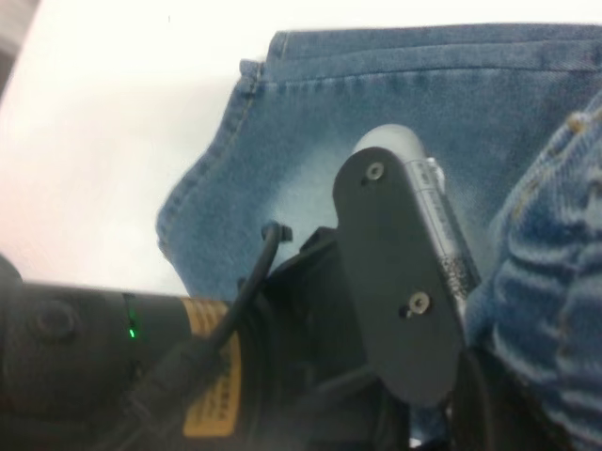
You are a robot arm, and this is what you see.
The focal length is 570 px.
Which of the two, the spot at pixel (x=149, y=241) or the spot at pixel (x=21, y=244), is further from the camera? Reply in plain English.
the spot at pixel (x=21, y=244)
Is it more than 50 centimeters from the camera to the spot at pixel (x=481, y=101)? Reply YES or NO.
NO
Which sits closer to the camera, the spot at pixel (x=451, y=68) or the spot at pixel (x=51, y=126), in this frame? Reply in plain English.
The spot at pixel (x=451, y=68).
